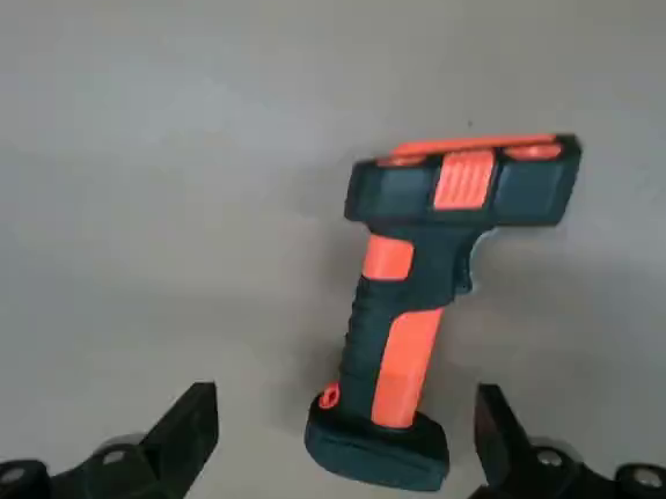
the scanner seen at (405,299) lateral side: right
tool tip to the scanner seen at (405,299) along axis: 56 mm
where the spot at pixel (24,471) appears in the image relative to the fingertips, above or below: below
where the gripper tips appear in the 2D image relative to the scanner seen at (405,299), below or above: below
